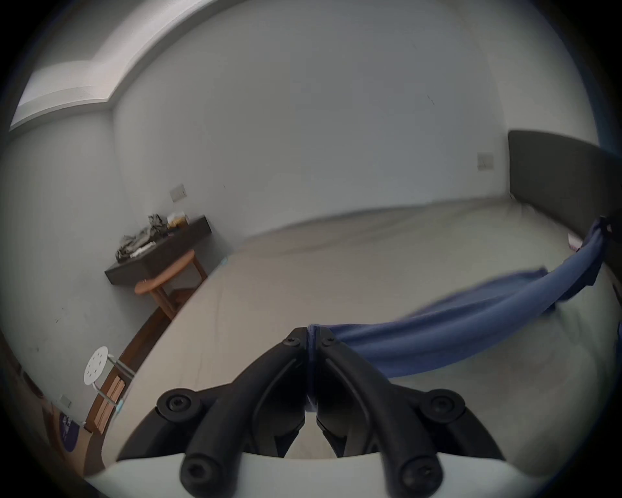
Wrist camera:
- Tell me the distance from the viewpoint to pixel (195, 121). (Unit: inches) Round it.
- 34 in
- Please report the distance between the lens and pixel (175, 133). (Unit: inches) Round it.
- 35 in
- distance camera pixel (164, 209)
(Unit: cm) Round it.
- 120 cm
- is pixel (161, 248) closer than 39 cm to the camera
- No
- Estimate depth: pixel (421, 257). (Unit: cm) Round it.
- 56 cm
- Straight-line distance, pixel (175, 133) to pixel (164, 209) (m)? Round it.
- 0.64 m
